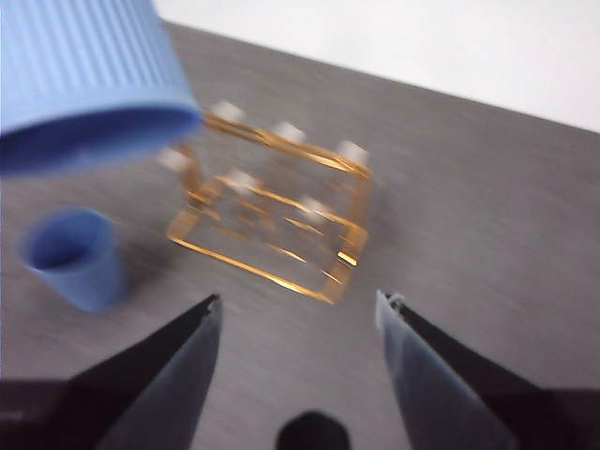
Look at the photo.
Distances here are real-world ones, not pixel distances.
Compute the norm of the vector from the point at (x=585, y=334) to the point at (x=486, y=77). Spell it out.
eighteen inches
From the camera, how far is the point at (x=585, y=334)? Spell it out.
twenty inches
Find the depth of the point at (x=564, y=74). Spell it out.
twenty-seven inches
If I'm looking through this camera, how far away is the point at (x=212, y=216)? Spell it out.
twenty-three inches
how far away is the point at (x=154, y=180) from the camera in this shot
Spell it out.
twenty-four inches
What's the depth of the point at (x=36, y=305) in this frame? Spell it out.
nineteen inches
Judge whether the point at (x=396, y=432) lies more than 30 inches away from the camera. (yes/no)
no
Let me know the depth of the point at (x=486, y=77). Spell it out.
twenty-nine inches
